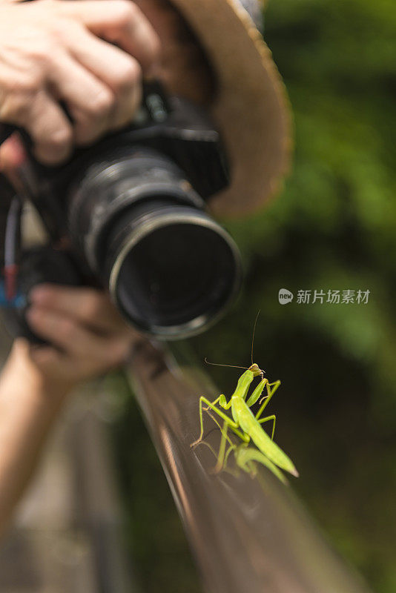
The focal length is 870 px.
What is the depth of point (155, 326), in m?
0.51
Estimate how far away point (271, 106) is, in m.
0.68
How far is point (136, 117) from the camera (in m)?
0.59
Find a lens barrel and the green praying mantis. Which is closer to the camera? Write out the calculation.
Lens barrel: at (154, 243), depth ~ 51.1 cm
Green praying mantis: at (248, 425), depth ~ 32.3 cm
Depths: 32.3 < 51.1
Closer: green praying mantis
